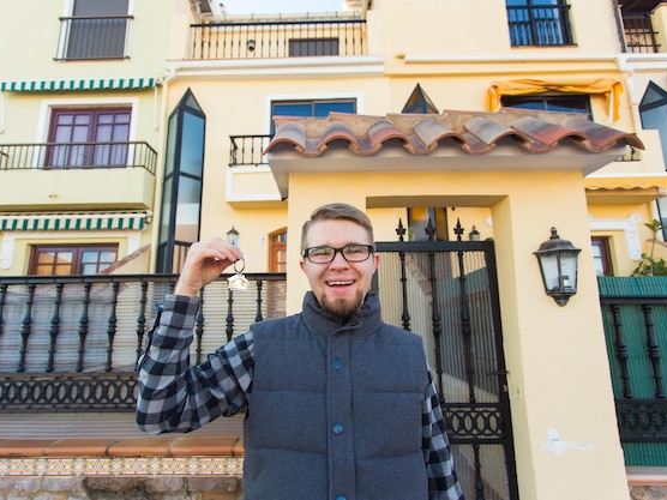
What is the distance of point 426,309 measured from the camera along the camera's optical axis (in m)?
3.09

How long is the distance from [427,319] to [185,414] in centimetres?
227

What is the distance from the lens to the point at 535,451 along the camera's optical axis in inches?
98.0

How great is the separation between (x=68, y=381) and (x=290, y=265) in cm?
241

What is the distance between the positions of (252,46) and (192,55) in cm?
176

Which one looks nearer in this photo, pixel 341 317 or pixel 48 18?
pixel 341 317

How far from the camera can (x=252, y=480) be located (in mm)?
1335

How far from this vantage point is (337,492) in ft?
3.99

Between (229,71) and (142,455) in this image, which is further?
(229,71)

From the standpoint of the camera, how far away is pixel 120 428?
124 inches

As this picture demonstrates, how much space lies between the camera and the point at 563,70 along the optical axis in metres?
9.04

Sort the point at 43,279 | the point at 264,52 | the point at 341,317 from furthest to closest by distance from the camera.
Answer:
the point at 264,52 > the point at 43,279 > the point at 341,317

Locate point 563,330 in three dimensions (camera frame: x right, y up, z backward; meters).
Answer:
(1.72, -0.60, -2.60)

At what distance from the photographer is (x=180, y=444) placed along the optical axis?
288cm

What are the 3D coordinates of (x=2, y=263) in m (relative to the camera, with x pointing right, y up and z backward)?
(-7.88, -0.31, -8.03)

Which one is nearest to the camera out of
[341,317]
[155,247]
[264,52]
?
[341,317]

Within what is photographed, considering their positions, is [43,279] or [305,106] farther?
[305,106]

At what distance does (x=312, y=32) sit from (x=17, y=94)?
8.23m

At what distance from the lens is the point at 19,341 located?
329 cm

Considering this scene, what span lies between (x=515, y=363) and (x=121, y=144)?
959 centimetres

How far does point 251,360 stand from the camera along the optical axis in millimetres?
1440

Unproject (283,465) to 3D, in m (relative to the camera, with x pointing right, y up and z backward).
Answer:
(-0.19, -0.81, -1.28)

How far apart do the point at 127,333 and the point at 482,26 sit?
11.0m
